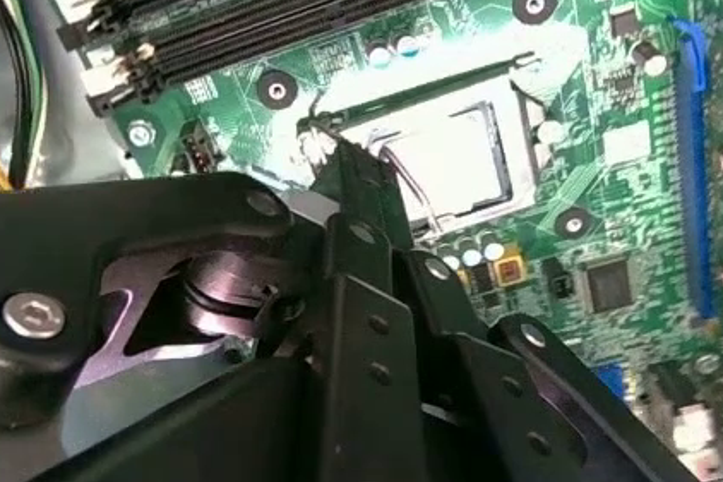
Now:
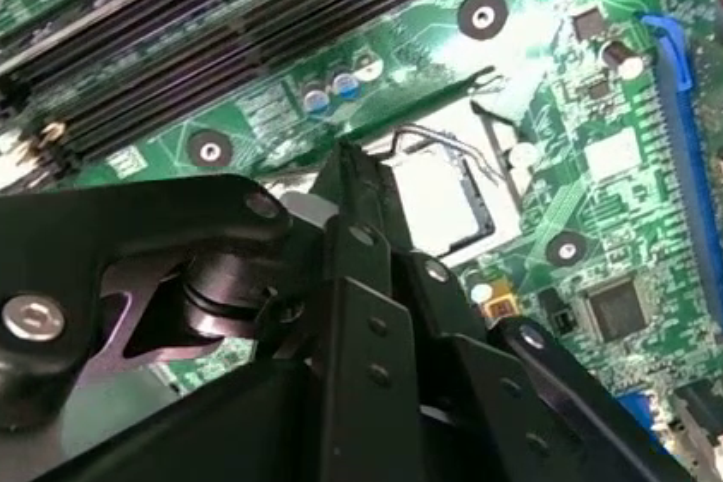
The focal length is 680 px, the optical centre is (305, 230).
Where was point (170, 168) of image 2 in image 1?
[238, 102]
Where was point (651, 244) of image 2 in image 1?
[648, 229]
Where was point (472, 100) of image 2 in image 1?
[510, 78]
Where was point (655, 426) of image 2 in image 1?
[627, 397]
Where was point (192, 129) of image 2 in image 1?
[264, 68]
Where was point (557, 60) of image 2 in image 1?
[592, 52]
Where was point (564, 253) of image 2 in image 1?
[571, 226]
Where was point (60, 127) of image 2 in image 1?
[151, 49]
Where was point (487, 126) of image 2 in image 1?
[521, 102]
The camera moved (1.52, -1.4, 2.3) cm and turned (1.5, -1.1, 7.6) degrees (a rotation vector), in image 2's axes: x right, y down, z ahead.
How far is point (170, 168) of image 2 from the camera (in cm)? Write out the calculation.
Match in image 1: (238, 102)
Lens distortion: small
With the camera's turn undone = (238, 102) rotated by (-1.5, 1.1, -7.6) degrees = (236, 130)
Disparity in x = 236 − 170 = 66 px
Pixels from centre = 236 − 305 = -69 px
Depth = (focal length × move right − pixels from centre × move ahead) / disparity = (680 × 1.52 − (-69) × 2.3) / 66 = (1033.6 − (-158.7)) / 66 = 1192.3 / 66 = 18.1 cm
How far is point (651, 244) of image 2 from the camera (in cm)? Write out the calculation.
Match in image 1: (648, 229)
Lens distortion: small
With the camera's turn undone = (648, 229) rotated by (-1.5, 1.1, -7.6) degrees = (662, 200)
Disparity in y = 200 − 244 = -44 px
Pixels from centre = 200 − 230 = -30 px
Depth = (focal length × move down − pixels from centre × move ahead) / disparity = (680 × (-1.4) − (-30) × 2.3) / (-44) = (-952 − (-69)) / (-44) = -883 / (-44) = 20.1 cm
